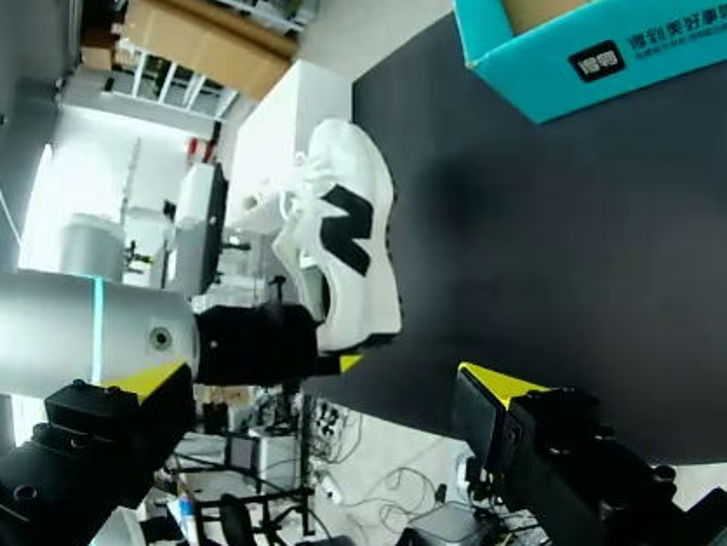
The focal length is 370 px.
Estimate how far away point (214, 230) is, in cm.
183.4
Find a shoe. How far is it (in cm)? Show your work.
Position in the image: (336, 199)
Edges: (276, 238), (386, 231)
Size in the image = √((386 - 276)² + (238 - 231)²) = 110 px
Actual size ≈ 12.6 cm
Depth = focal length × actual size / size in the image = 370 × 12.6 / 110 = 42.4 cm
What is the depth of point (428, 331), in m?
0.517
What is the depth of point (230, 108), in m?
4.996
